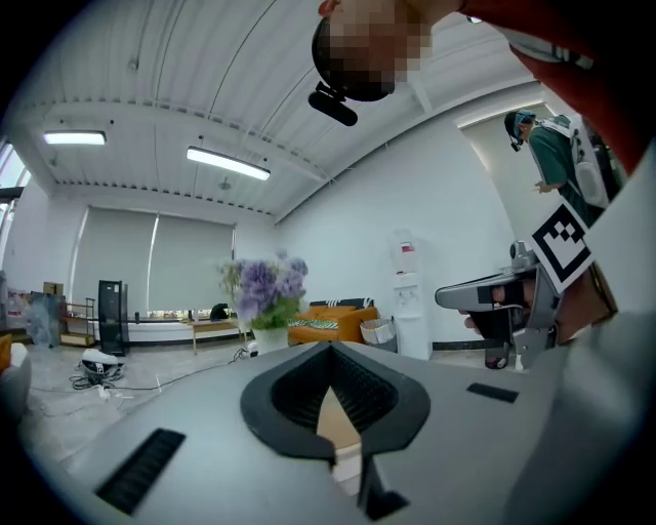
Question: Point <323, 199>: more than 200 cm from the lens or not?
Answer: Yes

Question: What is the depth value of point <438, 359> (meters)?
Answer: 1.164 m

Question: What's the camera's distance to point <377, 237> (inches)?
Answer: 74.0 in

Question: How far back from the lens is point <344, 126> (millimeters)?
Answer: 1638 mm

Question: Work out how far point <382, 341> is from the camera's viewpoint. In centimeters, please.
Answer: 124.8 cm

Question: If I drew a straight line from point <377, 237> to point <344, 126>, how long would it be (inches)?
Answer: 61.0 in

